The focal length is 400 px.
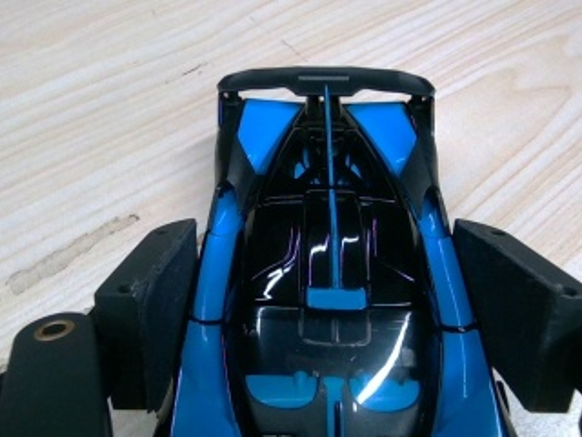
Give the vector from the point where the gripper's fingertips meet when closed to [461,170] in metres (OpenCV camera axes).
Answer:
(0.055, -0.026, 0.035)

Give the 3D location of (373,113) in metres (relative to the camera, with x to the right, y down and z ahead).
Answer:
(0.022, -0.028, 0.106)

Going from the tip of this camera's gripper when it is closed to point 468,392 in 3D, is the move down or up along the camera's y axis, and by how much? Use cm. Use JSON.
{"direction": "down", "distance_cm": 2.5}

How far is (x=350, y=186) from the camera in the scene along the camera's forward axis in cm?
9.5

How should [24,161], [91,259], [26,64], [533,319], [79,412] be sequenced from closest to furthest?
[79,412], [533,319], [91,259], [24,161], [26,64]

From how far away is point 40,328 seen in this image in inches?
2.43

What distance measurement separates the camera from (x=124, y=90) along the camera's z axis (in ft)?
0.581

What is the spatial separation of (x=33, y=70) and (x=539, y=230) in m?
0.227

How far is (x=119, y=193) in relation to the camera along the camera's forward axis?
14.7 centimetres

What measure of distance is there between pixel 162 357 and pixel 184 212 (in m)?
0.077

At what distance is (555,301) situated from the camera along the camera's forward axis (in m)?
0.064

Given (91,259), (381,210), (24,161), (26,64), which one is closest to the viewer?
(381,210)

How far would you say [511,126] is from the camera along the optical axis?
158 millimetres

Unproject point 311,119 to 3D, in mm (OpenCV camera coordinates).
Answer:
(5, -26, 104)

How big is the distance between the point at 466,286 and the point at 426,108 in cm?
5.1

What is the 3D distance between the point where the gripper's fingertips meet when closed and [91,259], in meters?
0.080

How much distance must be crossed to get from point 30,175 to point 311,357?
13.8cm

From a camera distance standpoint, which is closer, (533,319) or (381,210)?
(533,319)

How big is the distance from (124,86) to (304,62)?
0.272 ft

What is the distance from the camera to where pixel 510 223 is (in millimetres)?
136

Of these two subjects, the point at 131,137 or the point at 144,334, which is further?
the point at 131,137

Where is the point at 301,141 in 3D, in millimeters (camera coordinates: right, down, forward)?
(3, -20, 101)

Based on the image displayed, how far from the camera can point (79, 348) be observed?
58 mm

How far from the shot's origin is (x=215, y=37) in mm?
195

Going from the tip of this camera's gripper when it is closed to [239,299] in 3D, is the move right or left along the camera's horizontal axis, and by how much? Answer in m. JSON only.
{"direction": "left", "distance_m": 0.020}

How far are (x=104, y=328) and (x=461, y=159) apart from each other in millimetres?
135
